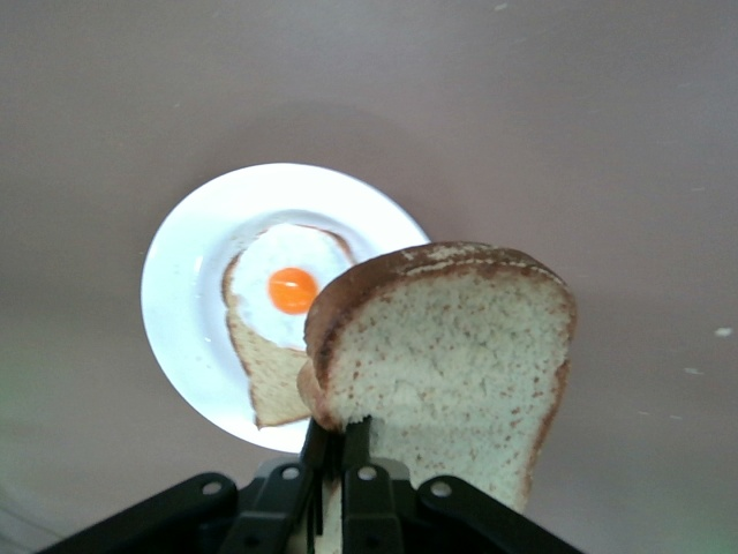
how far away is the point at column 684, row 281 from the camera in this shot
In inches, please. 12.6 in
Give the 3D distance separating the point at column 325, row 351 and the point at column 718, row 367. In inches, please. 13.8 in
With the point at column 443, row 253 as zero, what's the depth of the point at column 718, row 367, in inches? 7.6 in
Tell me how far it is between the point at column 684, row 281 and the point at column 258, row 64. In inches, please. 13.3 in
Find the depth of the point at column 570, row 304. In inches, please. 6.3 in
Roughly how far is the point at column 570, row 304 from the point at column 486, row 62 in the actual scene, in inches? 7.8 in
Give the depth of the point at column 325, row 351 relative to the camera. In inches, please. 5.3 in
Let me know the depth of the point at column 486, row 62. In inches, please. 11.4 in
